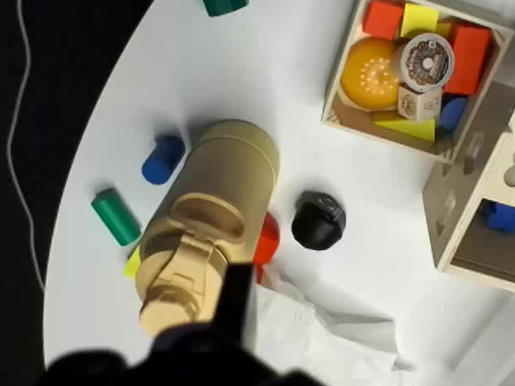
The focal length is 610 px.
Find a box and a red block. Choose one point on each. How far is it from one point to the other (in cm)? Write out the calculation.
Box: pixel (348, 117), depth ≈ 59.7 cm
Red block: pixel (473, 37), depth ≈ 54.5 cm
Gap in the image plane ≈ 12.5 cm
Depth gap = 59.7 − 54.5 = 5.2 cm
Total distance = √(gap in the image plane² + depth gap²) = √(12.5² + 5.2²) = 13.5 cm
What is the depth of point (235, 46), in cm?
58.7
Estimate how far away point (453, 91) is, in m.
0.57
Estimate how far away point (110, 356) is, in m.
0.11
